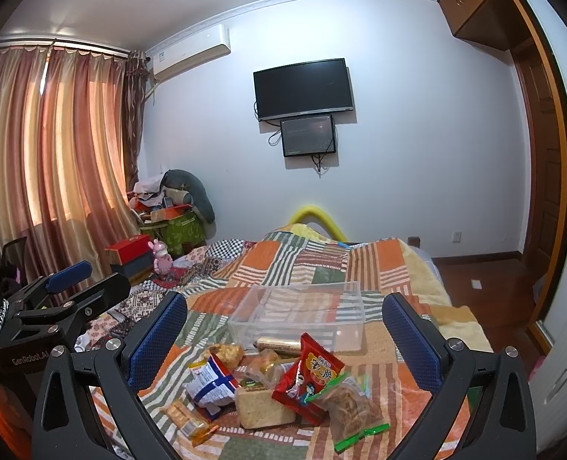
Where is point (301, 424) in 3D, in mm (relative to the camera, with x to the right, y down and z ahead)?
(25, 264, 232)

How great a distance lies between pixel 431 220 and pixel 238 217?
1.640m

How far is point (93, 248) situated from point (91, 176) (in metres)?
0.595

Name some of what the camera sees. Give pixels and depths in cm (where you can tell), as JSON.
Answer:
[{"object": "wooden floor", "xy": [490, 275]}, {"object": "curtains", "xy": [65, 140]}, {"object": "empty clear plastic bin", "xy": [302, 312]}, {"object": "red bag", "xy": [309, 376], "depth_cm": 26.2}]

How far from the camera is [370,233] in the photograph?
1759 millimetres

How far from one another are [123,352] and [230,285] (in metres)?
0.769

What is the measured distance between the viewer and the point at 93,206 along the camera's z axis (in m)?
1.425

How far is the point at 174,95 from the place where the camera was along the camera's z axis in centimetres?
181.8

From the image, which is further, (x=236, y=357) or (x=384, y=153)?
(x=384, y=153)

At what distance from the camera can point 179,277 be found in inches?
44.40

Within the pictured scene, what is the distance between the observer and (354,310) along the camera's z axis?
50.8cm

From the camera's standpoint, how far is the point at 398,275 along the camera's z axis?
2.288 ft

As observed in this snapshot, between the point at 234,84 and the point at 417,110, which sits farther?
the point at 234,84

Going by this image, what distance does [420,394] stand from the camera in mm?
230

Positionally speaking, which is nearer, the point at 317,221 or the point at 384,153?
the point at 384,153

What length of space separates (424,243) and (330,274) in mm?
1331

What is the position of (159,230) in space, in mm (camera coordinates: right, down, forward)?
(-998, 4, 1693)

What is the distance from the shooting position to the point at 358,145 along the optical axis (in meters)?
1.583
